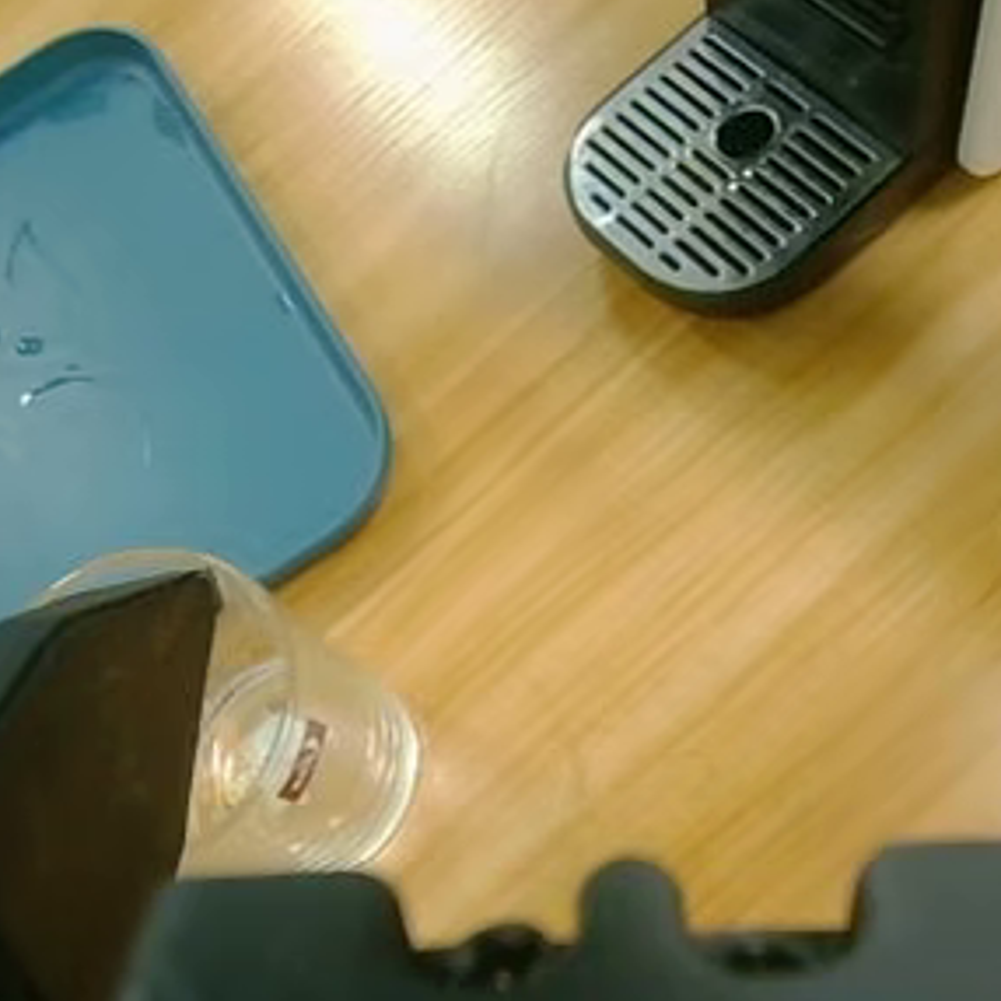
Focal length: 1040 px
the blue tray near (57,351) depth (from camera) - 0.353 metres
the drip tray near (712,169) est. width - 0.074 metres
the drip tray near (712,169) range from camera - 0.303 metres
